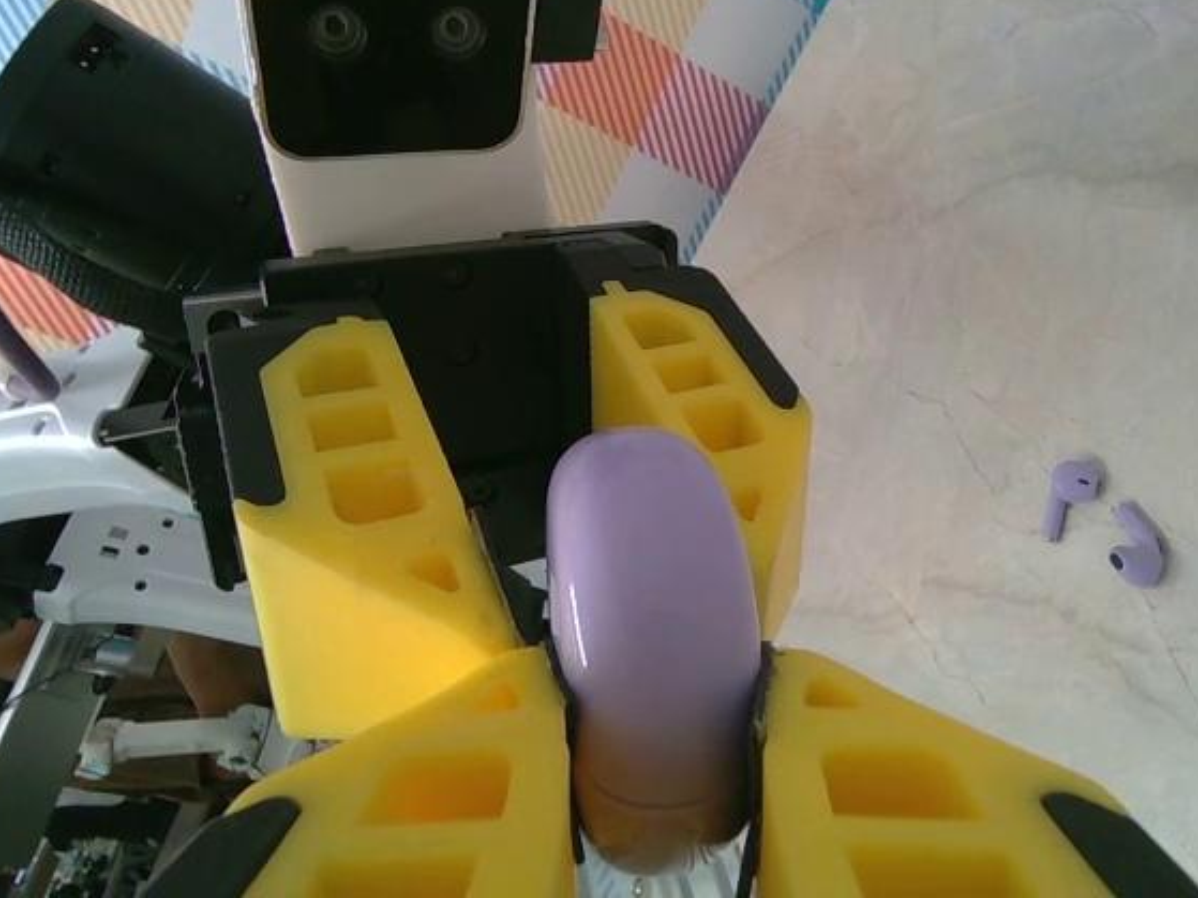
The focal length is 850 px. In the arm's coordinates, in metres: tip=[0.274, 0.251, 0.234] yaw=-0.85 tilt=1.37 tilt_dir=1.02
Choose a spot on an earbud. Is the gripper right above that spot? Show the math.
Earbud: at (1141, 560)
Going straight down, the gripper lands at: (665, 704)
Offset right in the picture ~ -0.038 m, after correcting for the viewing angle (in raw pixels, the point is right of the landing spot)
Offset up in the picture ~ 0.108 m
Picture right, in the arm's axes = (cos(yaw), sin(yaw)) = (cos(-0.85), sin(-0.85)) = (0.660, -0.751)
Picture up, in the arm's axes = (-sin(yaw), cos(yaw)) = (0.751, 0.660)
Move = offset right * picture right + offset up * picture up = -0.038 * (0.660, -0.751) + 0.108 * (0.751, 0.660) = (0.056, 0.100) m
Goal = tip + move = (0.274, 0.251) + (0.056, 0.100) = (0.330, 0.351) m
Distance to move = sqrt(0.056**2 + 0.100**2) = 0.115 m
Lined up (within 0.02 m)? 0.115 >= 0.02, so no
